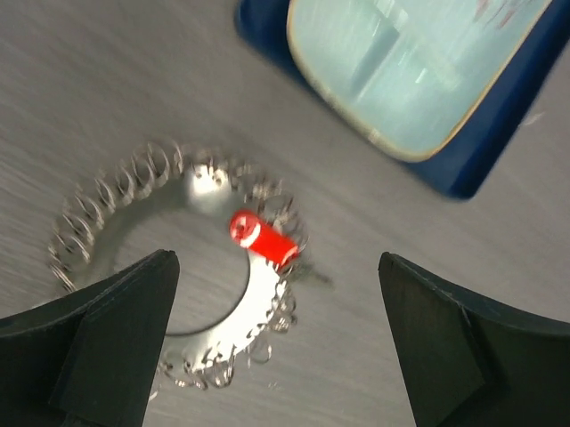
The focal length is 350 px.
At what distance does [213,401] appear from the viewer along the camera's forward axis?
25.1 cm

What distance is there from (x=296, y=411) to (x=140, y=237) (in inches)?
7.28

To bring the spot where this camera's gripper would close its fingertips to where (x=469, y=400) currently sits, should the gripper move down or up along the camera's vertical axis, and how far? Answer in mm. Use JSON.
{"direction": "down", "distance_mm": 24}

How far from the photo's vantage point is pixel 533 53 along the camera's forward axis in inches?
10.50

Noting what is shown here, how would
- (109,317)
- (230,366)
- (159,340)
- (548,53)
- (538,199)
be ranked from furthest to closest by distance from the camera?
1. (538,199)
2. (548,53)
3. (230,366)
4. (159,340)
5. (109,317)

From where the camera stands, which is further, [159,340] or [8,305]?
[8,305]

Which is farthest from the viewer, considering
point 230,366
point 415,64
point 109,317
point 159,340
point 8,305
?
point 230,366

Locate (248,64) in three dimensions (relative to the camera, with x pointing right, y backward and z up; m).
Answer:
(-0.022, -0.205, 0.089)

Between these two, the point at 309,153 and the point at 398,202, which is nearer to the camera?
the point at 309,153

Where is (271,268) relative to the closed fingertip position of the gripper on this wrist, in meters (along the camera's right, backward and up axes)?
(-0.007, -0.091, -0.018)

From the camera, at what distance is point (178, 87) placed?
0.645 feet

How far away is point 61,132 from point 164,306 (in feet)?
0.39

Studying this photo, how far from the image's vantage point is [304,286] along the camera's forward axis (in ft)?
0.83

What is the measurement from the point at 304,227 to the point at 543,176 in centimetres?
22.6

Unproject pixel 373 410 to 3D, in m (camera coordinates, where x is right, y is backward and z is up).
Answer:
(0.077, -0.303, -0.171)

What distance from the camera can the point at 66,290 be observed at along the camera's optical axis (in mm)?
202

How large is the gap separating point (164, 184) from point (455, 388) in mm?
177

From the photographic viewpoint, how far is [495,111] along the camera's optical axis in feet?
0.88

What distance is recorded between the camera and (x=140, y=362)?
10.9 centimetres

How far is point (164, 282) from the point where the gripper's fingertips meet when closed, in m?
0.05

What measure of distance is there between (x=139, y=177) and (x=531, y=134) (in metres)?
0.30

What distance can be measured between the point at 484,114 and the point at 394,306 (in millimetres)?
208

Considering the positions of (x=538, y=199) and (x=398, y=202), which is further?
(x=538, y=199)

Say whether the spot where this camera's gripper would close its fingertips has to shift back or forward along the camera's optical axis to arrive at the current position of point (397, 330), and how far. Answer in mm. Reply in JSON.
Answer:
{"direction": "back", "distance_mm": 22}

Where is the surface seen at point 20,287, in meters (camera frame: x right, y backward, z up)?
(-0.150, -0.194, -0.041)

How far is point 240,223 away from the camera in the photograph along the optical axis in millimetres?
225

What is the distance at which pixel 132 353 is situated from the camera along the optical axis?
103 millimetres
